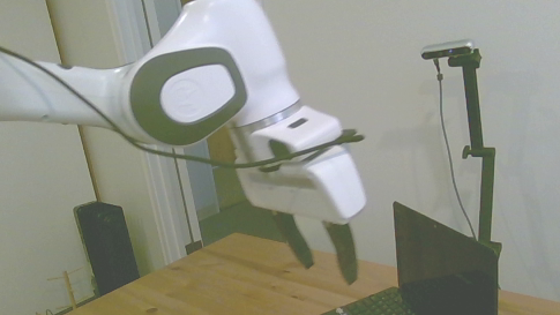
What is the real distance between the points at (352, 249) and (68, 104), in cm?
34.7
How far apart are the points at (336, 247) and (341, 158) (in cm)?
11.5
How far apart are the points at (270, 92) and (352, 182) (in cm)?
12.6
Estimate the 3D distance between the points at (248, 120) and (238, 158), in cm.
11.5
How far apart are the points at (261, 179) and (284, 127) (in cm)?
11.5
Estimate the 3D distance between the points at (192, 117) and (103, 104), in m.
0.142
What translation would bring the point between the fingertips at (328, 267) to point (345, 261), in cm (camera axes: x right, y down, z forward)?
1.7, -1.7, -5.3
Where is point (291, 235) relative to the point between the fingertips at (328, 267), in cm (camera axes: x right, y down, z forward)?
-4.8, -3.8, 1.2
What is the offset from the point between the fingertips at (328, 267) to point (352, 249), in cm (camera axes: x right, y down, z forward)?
2.6, -3.0, -4.9
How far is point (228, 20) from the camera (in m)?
0.438
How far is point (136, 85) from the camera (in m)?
0.402
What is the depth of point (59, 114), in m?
0.466
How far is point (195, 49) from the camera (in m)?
0.419
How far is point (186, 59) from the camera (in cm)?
40.7
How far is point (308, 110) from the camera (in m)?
0.493
